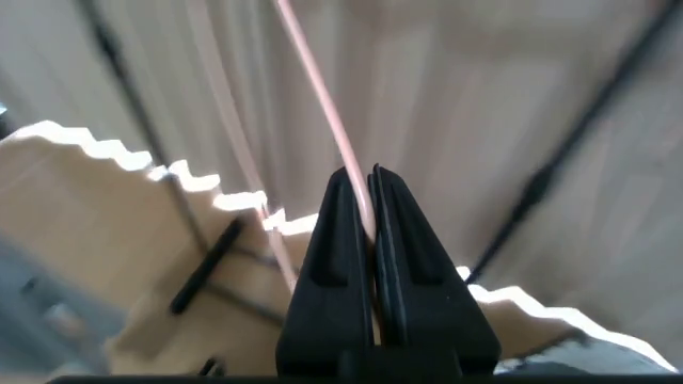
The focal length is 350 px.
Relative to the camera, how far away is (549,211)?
3.029 ft

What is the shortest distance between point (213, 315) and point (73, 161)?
3.012 feet

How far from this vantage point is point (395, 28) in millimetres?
645

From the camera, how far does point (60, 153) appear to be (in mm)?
1411

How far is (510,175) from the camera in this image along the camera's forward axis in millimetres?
857

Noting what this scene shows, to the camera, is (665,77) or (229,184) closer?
(665,77)

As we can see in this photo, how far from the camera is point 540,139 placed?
746mm

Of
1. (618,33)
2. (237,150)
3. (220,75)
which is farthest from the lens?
(237,150)

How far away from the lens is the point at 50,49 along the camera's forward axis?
977 millimetres

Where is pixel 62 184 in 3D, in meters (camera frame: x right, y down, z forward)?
(-1.078, -0.040, 1.325)

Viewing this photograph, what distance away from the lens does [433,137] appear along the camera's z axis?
2.716 feet

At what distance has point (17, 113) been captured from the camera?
4.252ft

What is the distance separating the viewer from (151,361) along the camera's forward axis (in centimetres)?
98.4

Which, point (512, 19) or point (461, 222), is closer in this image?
point (512, 19)

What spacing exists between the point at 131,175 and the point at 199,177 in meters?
0.300

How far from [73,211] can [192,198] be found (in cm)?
43.0

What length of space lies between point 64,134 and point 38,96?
0.195m

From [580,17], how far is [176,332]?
1.213 metres

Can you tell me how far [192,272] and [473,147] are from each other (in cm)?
93.6

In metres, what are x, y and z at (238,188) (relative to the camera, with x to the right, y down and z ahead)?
(-0.376, -0.021, 1.279)

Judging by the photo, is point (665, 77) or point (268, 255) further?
point (268, 255)

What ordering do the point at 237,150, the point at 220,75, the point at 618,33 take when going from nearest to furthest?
the point at 618,33 < the point at 220,75 < the point at 237,150

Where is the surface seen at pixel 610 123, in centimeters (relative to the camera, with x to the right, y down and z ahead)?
(52.9, -13.9, 67.3)
